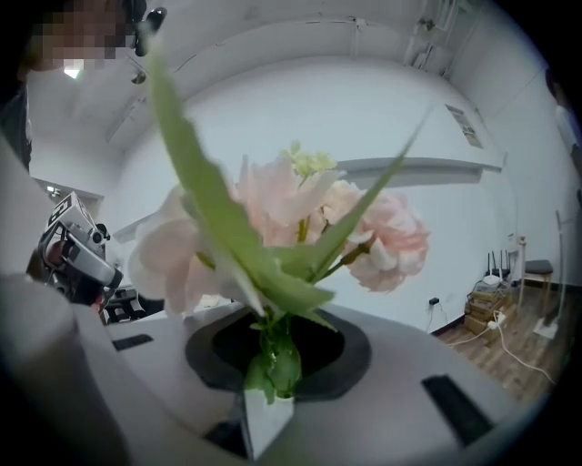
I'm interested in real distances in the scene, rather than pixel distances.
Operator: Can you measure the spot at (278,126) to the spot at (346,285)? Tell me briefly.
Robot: 1.115 metres
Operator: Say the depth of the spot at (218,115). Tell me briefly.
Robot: Depth: 0.969 metres.
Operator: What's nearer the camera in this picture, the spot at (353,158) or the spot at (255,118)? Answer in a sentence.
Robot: I'd say the spot at (353,158).
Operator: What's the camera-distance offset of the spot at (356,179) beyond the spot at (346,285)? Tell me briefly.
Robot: 0.198 metres, approximately.
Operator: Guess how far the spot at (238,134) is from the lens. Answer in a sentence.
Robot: That's 0.901 metres.
